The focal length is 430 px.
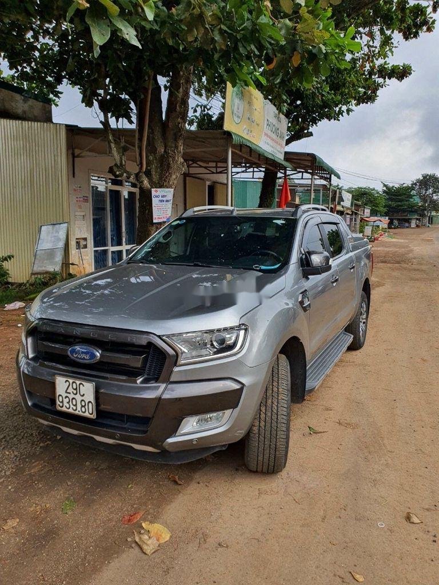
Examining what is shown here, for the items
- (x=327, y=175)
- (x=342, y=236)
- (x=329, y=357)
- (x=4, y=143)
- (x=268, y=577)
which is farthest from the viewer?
(x=327, y=175)

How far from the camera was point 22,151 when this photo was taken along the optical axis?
334 inches

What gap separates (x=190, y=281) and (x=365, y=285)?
3.40m

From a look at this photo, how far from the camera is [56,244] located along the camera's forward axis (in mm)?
8289

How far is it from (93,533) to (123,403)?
715 mm

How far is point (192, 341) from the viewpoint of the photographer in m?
2.27

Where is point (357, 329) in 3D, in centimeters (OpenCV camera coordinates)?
(166, 45, 519)

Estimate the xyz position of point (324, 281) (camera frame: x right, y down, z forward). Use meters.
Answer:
(0.91, -0.09, 3.71)

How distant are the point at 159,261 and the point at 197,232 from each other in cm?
47

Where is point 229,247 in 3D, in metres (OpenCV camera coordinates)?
(0.08, -0.38, 3.62)

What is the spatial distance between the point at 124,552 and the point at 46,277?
7.18 meters

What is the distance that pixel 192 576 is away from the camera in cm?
201

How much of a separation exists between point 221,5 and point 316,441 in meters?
4.20

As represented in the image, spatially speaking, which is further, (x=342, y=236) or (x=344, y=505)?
(x=342, y=236)

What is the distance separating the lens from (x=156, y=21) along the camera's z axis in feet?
15.4

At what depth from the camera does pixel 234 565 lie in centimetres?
207

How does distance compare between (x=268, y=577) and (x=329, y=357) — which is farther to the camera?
(x=329, y=357)

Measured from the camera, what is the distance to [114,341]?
2.30 metres

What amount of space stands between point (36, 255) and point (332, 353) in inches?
246

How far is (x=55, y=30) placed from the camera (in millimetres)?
4633

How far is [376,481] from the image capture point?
8.95 ft

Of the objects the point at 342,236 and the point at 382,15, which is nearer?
the point at 342,236

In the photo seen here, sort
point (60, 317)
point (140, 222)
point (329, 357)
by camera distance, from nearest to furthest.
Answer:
point (60, 317), point (329, 357), point (140, 222)
